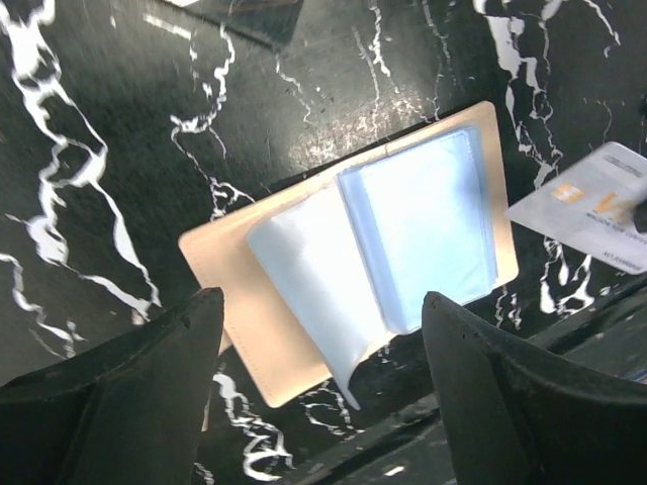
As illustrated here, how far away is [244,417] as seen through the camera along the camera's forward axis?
0.24 m

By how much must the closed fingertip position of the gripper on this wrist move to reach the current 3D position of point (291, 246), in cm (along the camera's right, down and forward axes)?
(-1.3, -1.7, 4.9)

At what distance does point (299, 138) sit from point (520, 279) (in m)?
0.16

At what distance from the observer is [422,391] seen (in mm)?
271

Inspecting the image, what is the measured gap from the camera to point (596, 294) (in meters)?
0.29

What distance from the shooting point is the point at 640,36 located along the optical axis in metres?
0.22

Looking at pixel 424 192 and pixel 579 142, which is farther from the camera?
pixel 579 142

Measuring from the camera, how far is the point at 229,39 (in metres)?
0.17

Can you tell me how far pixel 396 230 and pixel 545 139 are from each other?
0.10 metres

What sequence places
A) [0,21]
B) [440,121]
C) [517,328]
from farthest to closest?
[517,328] > [440,121] > [0,21]

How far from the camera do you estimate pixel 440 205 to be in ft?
0.69

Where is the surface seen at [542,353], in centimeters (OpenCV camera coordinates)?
(4.6, 2.3, 9.1)

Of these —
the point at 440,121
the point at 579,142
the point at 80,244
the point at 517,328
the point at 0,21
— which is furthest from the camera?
the point at 517,328

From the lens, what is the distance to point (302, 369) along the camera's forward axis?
0.23 meters

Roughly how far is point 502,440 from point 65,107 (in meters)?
0.18

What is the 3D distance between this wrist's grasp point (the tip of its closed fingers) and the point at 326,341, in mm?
69

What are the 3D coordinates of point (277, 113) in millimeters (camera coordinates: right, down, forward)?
(-19, -54, 186)

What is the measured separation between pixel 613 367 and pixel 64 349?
0.36m

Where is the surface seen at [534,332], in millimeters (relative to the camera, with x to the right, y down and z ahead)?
(137, 59, 282)

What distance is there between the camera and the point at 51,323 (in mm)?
189

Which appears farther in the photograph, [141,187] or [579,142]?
[579,142]

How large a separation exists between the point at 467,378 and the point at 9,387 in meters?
0.09

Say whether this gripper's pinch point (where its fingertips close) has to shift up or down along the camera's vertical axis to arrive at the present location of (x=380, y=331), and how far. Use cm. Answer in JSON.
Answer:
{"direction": "down", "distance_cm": 2.9}

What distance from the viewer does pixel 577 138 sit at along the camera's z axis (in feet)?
0.78

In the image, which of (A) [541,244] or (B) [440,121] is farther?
(A) [541,244]

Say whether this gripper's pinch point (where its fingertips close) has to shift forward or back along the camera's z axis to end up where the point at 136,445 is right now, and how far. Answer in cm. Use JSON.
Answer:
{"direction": "back", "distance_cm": 6.7}
